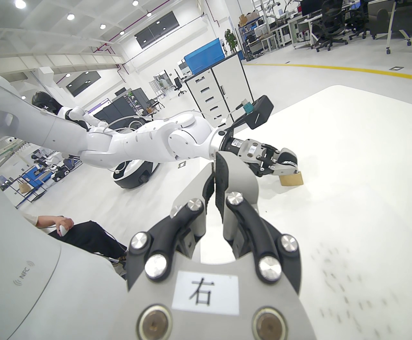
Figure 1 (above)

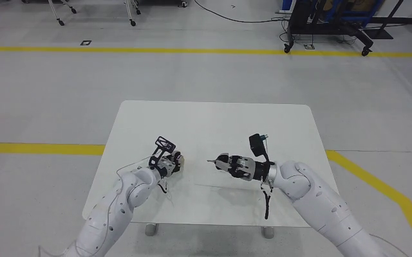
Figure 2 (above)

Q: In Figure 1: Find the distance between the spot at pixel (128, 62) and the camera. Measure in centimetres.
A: 577.2 cm
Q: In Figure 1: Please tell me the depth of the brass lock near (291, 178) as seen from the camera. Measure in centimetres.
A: 32.6 cm
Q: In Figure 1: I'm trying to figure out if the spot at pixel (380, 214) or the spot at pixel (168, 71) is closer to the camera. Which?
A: the spot at pixel (380, 214)
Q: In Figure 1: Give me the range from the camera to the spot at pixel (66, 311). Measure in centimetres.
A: 20.8 cm
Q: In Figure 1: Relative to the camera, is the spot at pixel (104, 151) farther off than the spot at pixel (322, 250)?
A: yes
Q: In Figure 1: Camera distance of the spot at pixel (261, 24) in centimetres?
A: 482.3 cm
